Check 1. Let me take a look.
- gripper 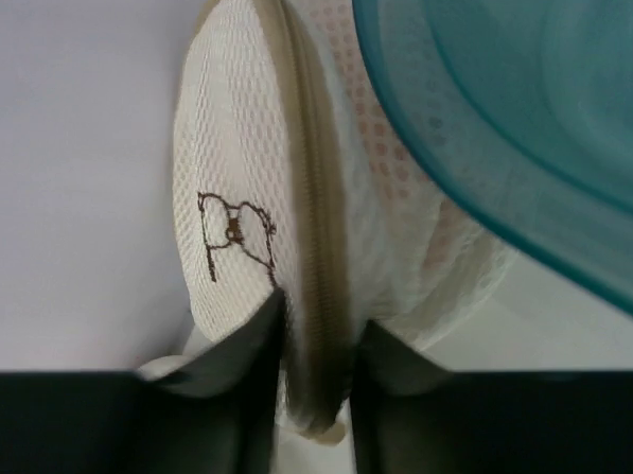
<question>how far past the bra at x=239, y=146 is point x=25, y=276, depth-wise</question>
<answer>by 0.050 m</answer>
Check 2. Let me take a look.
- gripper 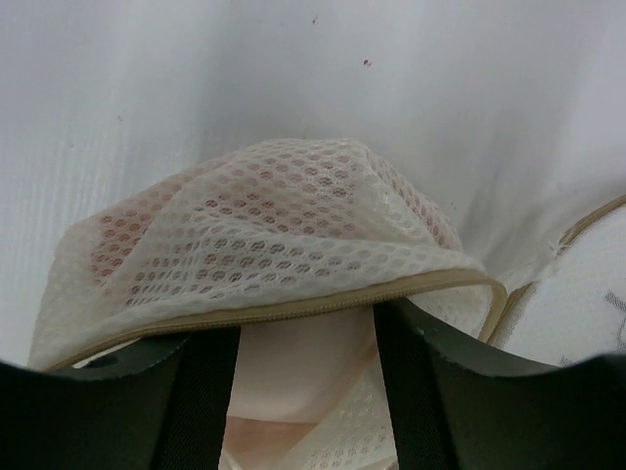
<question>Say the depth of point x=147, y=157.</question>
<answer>The camera is 0.175 m from point x=147, y=157.</answer>
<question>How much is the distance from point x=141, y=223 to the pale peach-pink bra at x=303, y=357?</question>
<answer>0.072 m</answer>
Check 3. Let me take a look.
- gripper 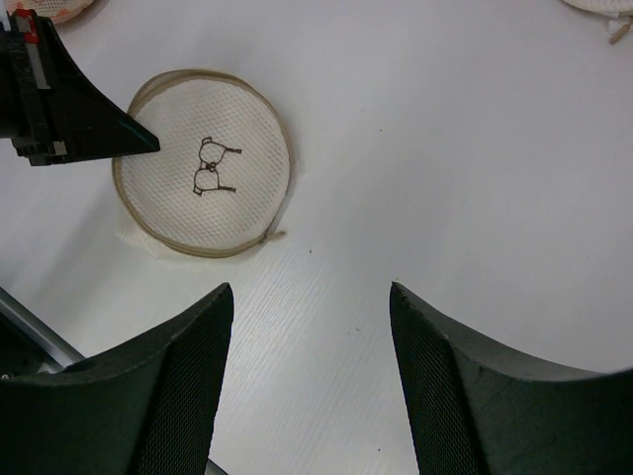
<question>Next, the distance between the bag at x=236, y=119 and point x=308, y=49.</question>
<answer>It comes to 0.122 m.</answer>
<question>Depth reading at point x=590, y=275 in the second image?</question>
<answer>Approximately 0.180 m.</answer>
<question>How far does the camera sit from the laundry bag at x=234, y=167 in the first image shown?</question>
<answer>The laundry bag at x=234, y=167 in the first image shown sits about 0.146 m away.</answer>
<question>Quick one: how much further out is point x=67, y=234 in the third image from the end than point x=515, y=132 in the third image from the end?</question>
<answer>Point x=67, y=234 in the third image from the end is farther by 0.049 m.</answer>
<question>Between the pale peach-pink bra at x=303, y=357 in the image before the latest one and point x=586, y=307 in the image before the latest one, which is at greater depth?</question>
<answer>Point x=586, y=307 in the image before the latest one is further away.</answer>
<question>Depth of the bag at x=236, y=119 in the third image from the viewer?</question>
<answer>Estimated at 0.364 m.</answer>
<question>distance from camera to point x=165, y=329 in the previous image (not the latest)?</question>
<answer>Somewhere near 0.091 m.</answer>
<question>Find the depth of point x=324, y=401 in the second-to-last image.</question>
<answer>That's 0.142 m.</answer>
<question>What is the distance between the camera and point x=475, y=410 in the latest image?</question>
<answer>I'd estimate 0.070 m.</answer>
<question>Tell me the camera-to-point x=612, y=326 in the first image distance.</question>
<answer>Its depth is about 0.131 m.</answer>
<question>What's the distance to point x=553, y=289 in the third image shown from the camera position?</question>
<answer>Around 0.318 m.</answer>
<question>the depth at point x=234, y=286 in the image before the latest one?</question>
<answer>I'd estimate 0.095 m.</answer>
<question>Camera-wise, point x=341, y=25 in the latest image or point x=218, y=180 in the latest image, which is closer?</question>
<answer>Point x=218, y=180 in the latest image is the nearer one.</answer>
